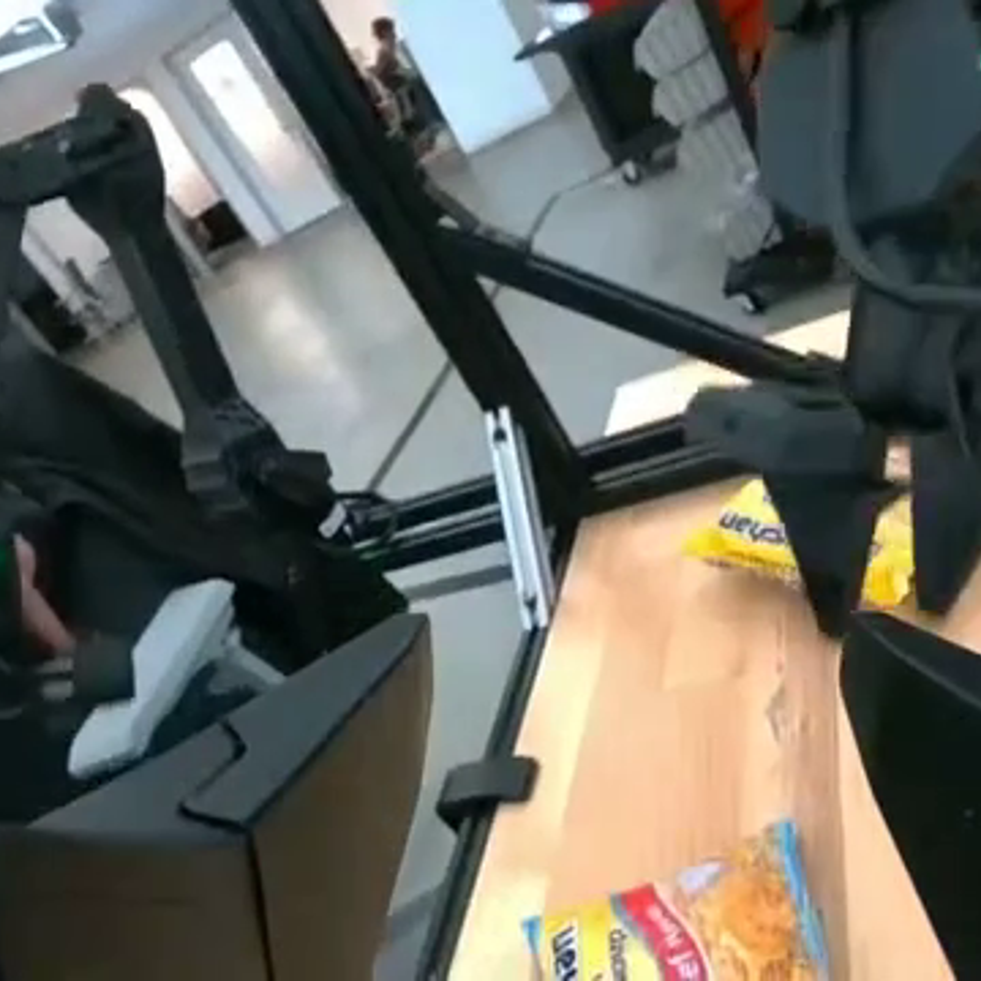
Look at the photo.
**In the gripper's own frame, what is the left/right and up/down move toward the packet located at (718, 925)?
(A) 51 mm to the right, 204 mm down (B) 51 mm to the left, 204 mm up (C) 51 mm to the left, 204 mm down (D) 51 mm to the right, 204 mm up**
A

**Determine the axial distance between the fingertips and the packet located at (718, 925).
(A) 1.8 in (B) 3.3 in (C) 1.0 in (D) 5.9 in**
D

